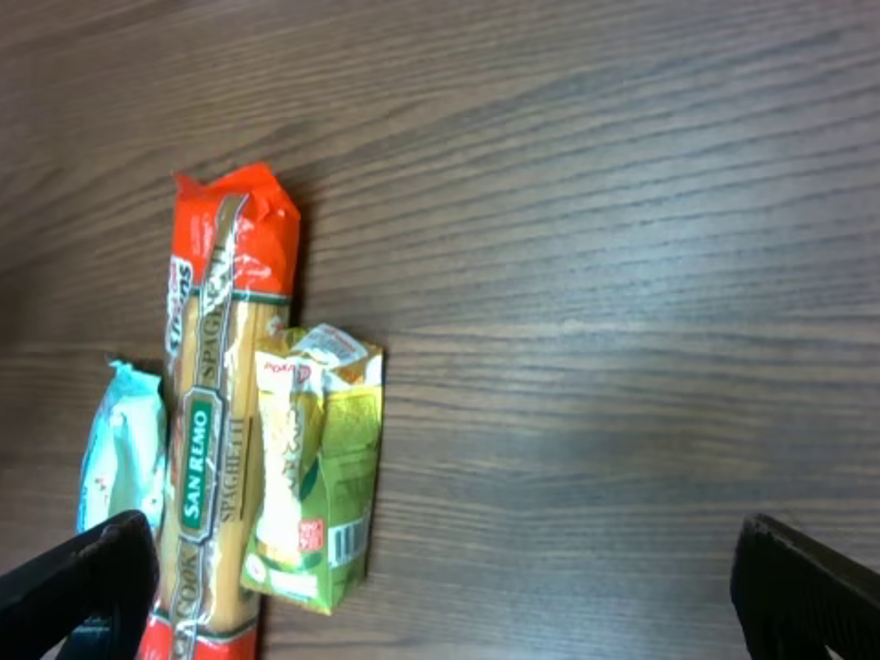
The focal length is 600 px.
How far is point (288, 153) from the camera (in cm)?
33.7
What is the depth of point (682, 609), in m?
0.269
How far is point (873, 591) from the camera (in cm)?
6.7
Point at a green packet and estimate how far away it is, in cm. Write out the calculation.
Pixel: (319, 369)
Edge pixels: (303, 606), (322, 324)
Size in the image = sqrt((322 - 303)^2 + (606 - 324)^2) = 283 px
True size ≈ 13.7 cm
Distance from the camera = focal length * true size / size in the image = 600 * 13.7 / 283 = 29.0 cm
